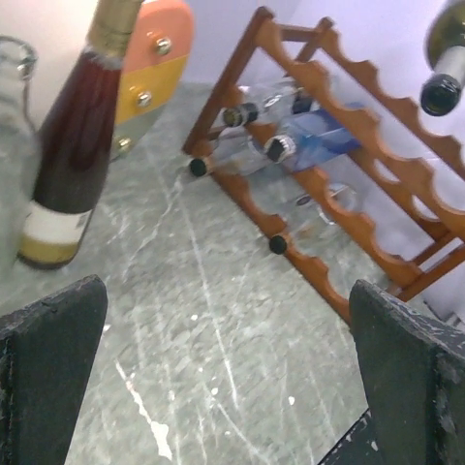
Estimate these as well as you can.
Trading the positions of the uncorked dark wine bottle at (77,128) and the blue bottle at (311,139), which of them, the blue bottle at (311,139) or the uncorked dark wine bottle at (77,128), moves to the right?
=> the uncorked dark wine bottle
Does a push to the right in the image carry the uncorked dark wine bottle at (77,128) away from or toward the blue bottle at (311,139)?
=> toward
